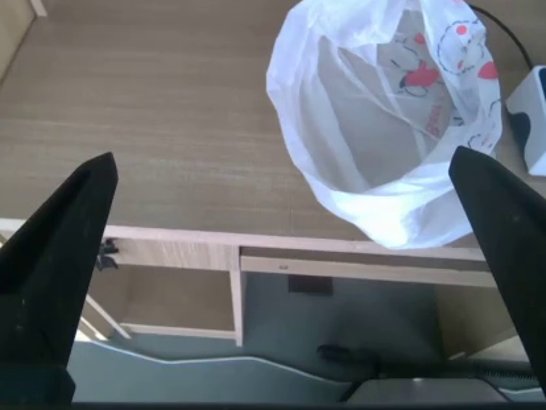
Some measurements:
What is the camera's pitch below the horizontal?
Around 60 deg
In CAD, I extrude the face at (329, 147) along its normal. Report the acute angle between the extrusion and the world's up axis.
Around 9 deg
